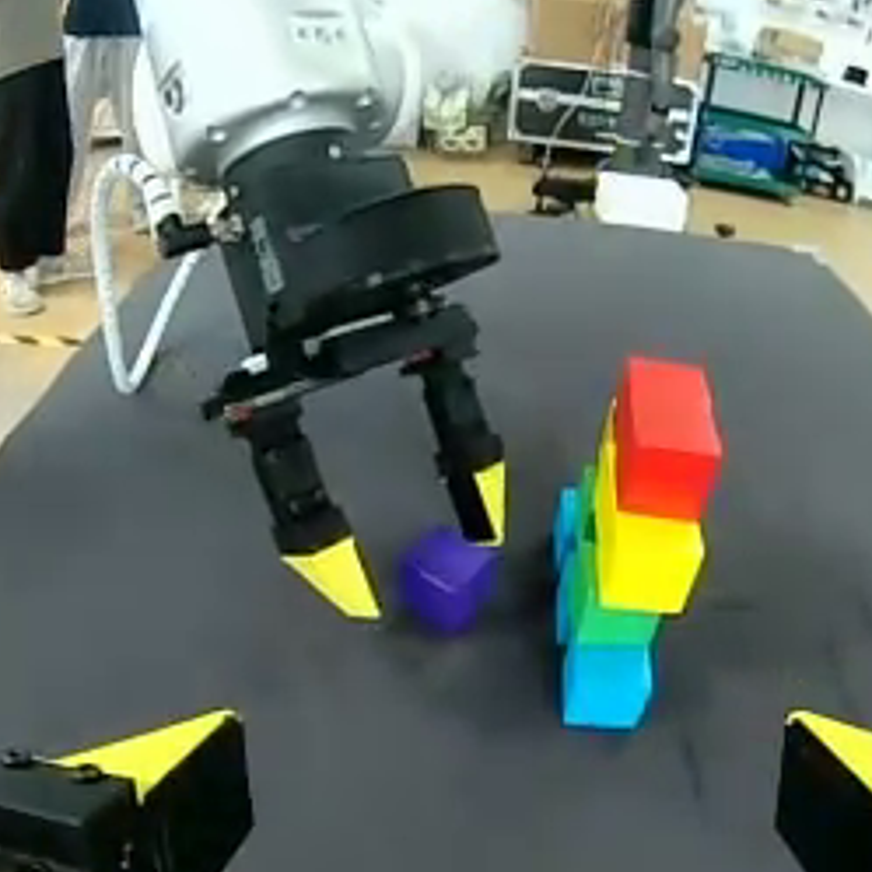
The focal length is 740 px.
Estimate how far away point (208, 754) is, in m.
0.091
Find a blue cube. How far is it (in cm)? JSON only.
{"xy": [607, 681], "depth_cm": 27.5}
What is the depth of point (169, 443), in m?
0.395
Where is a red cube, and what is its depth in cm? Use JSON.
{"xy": [663, 428], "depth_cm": 24.8}
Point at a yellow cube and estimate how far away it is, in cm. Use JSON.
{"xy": [646, 558], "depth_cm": 24.8}
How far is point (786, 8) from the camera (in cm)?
373.5
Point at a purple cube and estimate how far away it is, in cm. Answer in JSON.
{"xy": [443, 569], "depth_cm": 30.6}
